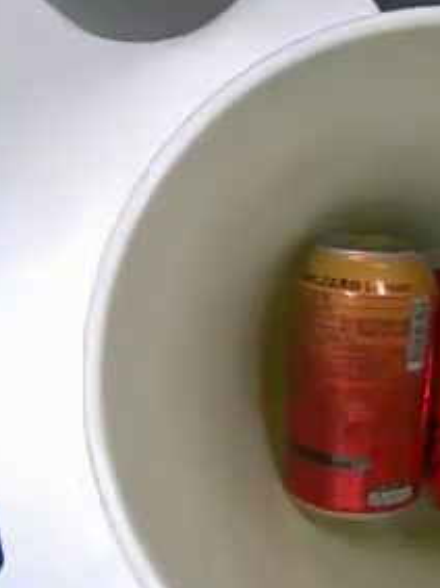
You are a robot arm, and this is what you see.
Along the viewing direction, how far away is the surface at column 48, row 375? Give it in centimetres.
Around 49.4 centimetres.
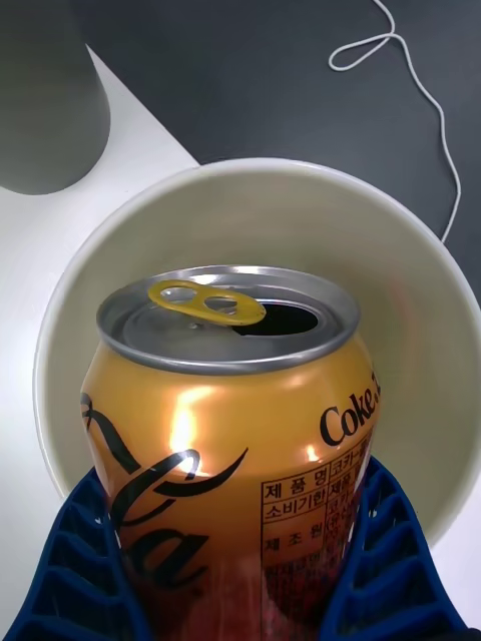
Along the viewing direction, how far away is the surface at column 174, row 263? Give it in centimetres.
Around 26.1 centimetres.
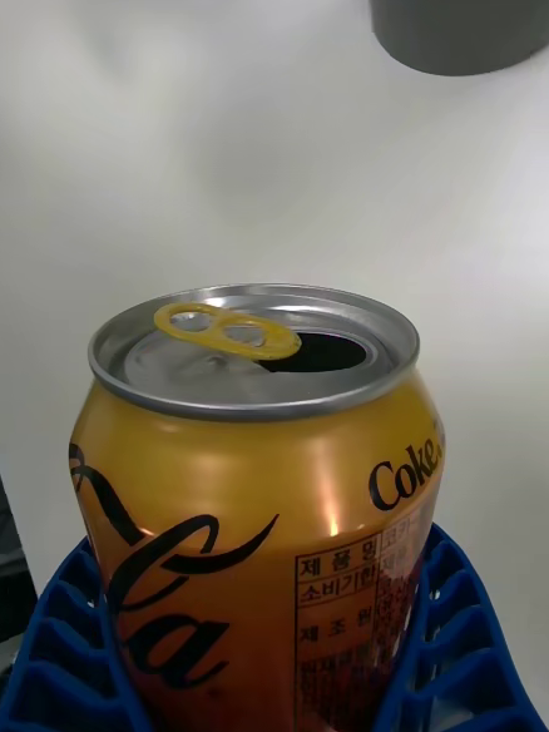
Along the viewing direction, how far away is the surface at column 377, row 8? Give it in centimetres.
Around 38.1 centimetres.
